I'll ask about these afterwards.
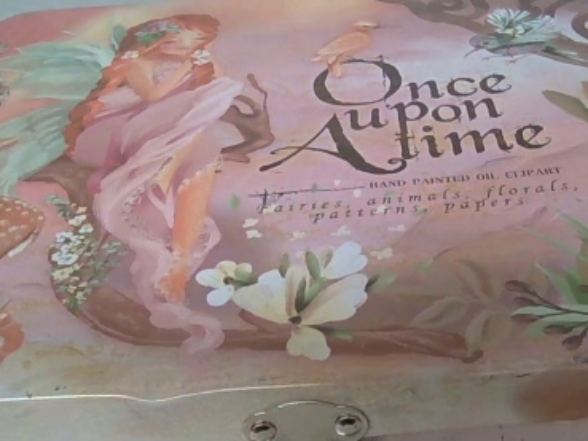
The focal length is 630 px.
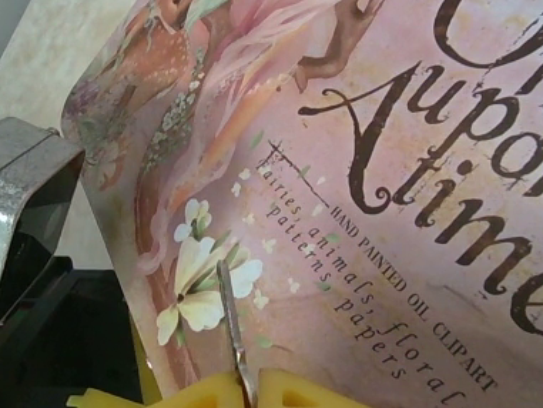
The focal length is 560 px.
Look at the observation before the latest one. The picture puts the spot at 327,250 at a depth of 0.136 m.
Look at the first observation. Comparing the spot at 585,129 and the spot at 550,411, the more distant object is the spot at 585,129.
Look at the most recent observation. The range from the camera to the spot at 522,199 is 0.090 m.
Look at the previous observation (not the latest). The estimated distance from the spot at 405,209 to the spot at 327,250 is 0.022 m.
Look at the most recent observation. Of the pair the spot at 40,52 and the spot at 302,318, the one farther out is the spot at 40,52.
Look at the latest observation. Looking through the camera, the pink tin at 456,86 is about 0.106 m away.
